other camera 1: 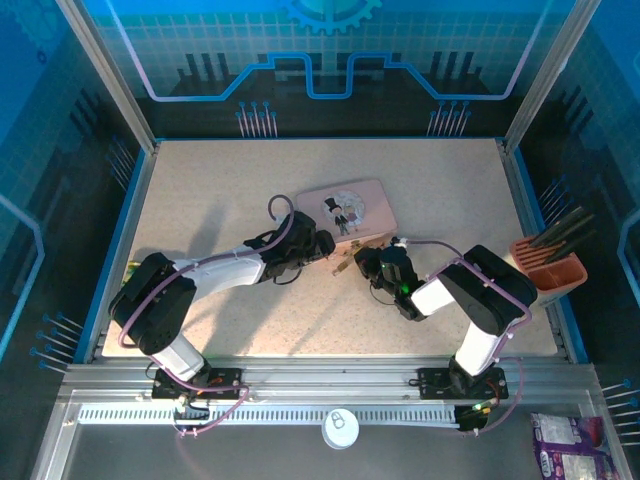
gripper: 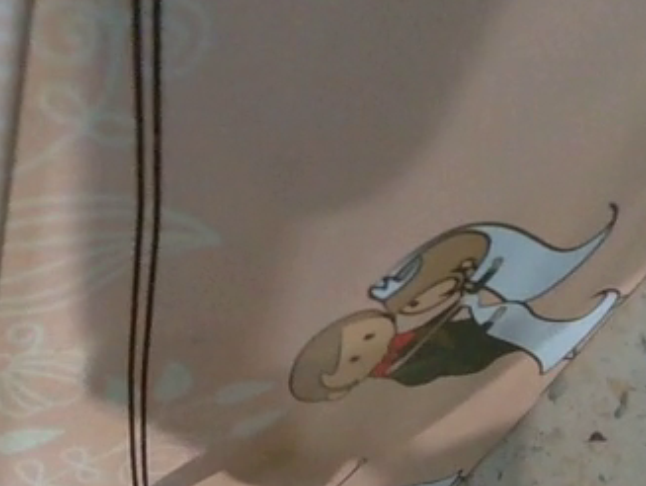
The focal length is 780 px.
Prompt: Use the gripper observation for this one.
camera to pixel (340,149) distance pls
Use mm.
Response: About 61mm

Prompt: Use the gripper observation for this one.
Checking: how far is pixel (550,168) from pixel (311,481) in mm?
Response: About 52mm

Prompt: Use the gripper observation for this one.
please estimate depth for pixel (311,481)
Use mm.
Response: About 99mm

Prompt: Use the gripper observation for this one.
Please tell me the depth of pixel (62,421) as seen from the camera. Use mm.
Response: About 72mm

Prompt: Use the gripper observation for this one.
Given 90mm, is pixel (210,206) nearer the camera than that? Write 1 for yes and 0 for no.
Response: 1

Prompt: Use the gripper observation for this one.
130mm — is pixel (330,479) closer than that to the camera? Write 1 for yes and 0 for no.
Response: 1

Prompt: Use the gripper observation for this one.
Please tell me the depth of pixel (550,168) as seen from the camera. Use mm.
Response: About 71mm

